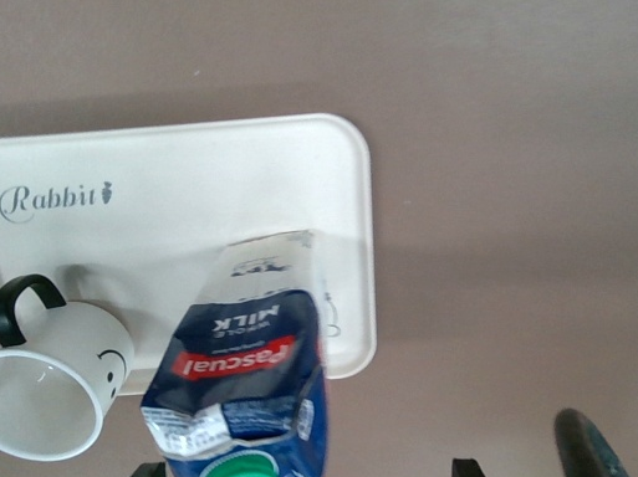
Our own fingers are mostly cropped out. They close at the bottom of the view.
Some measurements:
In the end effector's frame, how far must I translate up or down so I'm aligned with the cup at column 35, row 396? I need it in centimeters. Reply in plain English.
Move 4 centimetres down.
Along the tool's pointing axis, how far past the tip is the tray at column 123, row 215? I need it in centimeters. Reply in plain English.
21 centimetres more.
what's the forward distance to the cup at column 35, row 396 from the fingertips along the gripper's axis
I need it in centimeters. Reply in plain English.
20 centimetres from the fingertips.
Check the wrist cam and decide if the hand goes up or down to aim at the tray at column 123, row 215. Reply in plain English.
Direction: up.
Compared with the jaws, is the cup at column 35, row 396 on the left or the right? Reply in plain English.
From what I can see, left.
